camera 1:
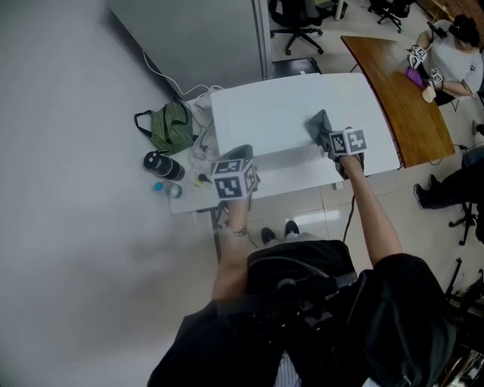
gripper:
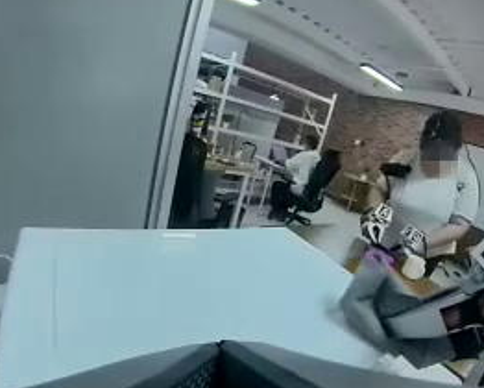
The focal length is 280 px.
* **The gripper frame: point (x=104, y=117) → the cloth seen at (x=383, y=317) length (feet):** 2.0
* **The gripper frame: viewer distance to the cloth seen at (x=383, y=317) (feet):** 0.9
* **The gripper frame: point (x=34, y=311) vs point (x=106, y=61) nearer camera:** point (x=34, y=311)
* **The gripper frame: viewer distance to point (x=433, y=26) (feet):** 9.2
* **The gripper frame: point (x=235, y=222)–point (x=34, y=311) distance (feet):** 8.8
